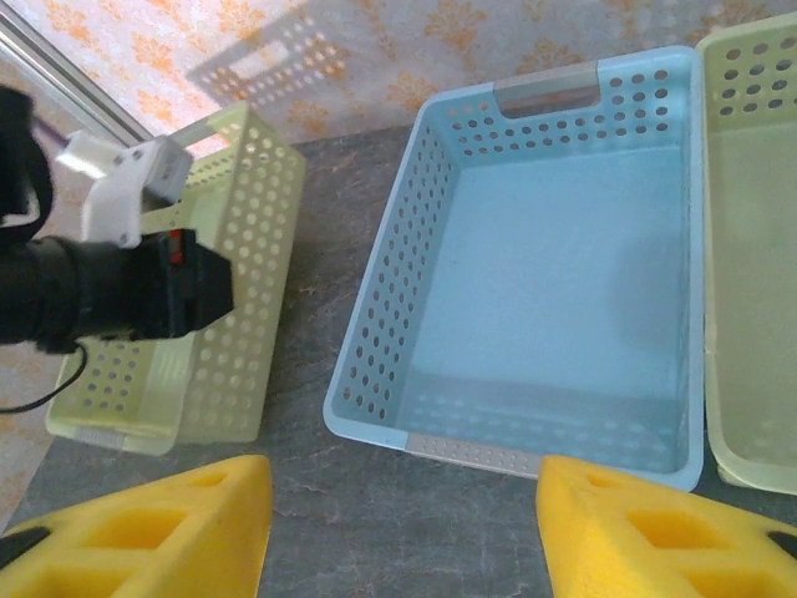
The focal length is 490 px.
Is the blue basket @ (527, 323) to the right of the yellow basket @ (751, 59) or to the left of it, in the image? left
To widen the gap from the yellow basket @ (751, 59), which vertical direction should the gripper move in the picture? down
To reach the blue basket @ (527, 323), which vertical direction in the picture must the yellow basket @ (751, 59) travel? down
